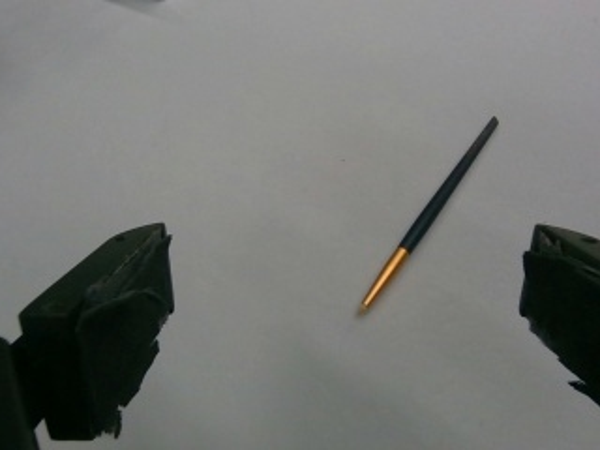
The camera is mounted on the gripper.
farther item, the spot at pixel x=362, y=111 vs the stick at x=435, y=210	spot at pixel x=362, y=111
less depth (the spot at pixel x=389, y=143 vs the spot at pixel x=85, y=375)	spot at pixel x=85, y=375
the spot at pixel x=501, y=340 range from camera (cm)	18
